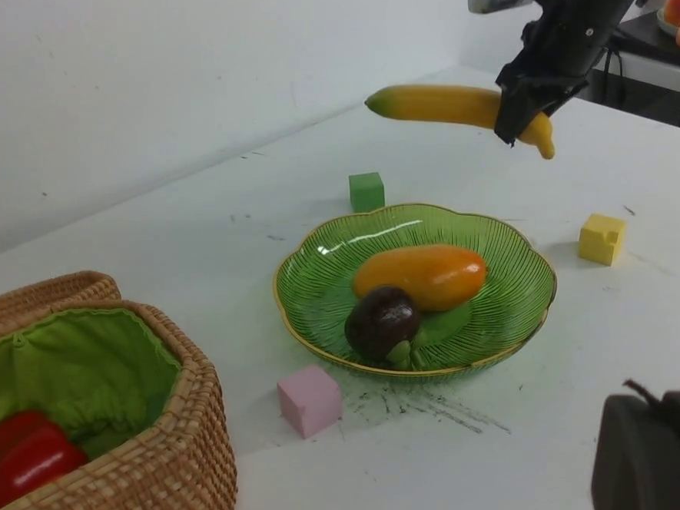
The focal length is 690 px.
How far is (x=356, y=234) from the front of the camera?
0.68 metres

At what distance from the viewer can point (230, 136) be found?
2.940 feet

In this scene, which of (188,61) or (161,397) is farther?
(188,61)

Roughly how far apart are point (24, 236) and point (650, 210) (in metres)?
0.68

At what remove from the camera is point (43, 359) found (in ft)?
1.51

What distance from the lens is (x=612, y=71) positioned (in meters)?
1.20

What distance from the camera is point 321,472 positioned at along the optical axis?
1.596 feet

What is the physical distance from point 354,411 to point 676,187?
489 millimetres

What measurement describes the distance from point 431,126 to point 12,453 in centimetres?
68.1

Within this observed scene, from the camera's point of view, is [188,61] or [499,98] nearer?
[499,98]

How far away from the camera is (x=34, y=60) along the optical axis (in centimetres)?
71.1

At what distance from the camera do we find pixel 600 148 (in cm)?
86.6

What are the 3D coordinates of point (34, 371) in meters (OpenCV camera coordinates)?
(-0.195, 0.075, 0.458)

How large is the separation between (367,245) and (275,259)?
0.321 ft

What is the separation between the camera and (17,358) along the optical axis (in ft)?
1.48

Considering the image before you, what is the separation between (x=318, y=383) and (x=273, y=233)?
27.3 cm

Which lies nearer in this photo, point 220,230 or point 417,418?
point 417,418

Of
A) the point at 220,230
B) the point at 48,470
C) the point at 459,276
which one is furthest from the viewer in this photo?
the point at 220,230

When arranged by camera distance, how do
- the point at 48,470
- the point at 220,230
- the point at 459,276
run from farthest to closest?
the point at 220,230, the point at 459,276, the point at 48,470

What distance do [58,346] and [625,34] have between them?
106.8cm

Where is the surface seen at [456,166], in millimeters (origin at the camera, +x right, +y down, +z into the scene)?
(143, -109, 848)

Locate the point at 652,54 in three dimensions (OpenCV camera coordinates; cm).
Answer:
(51.3, -33.0, 112.3)

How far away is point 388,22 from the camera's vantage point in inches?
38.94
